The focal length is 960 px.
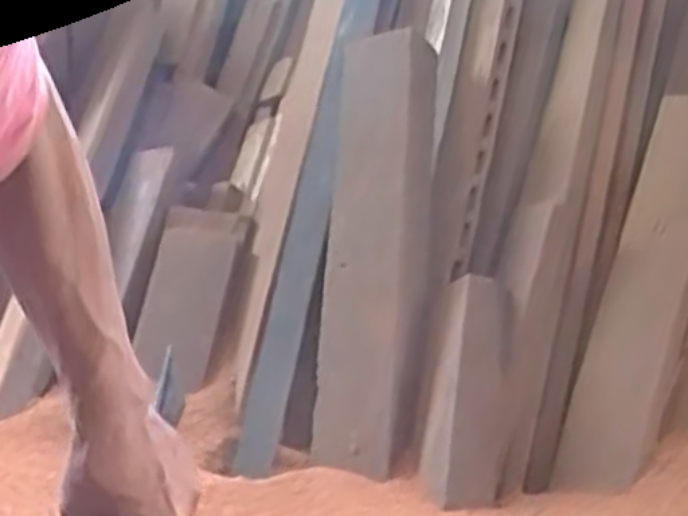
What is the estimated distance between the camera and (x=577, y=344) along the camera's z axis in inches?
49.77

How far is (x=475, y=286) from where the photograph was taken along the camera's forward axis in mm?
1288

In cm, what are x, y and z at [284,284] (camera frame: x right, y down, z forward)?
(-8.9, 3.9, 142.7)

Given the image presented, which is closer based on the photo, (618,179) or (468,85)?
(618,179)

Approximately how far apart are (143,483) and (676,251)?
81.4 cm

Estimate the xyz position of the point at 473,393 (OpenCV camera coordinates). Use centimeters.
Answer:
(17.0, 17.7, 125.2)

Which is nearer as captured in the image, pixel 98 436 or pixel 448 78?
pixel 98 436

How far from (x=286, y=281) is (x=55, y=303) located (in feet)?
2.753

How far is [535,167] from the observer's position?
133.4 centimetres

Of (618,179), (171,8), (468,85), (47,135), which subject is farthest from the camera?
(171,8)

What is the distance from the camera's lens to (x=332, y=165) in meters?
1.434

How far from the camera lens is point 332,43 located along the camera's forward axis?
60.45 inches

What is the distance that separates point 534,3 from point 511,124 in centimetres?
18.4

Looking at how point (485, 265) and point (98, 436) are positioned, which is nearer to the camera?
point (98, 436)

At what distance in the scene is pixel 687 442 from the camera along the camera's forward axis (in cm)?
115.4

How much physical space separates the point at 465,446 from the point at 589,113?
0.486 m

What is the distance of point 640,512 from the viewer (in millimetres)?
1137

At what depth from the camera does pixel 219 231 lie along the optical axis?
1.546m

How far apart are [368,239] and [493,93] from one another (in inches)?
11.11

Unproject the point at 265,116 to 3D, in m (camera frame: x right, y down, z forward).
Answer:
(-0.132, -0.239, 1.620)

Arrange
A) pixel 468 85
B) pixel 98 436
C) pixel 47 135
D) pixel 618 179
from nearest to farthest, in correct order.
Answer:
pixel 47 135
pixel 98 436
pixel 618 179
pixel 468 85

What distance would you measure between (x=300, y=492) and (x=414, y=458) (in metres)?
0.152

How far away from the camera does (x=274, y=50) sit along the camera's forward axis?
1656 millimetres
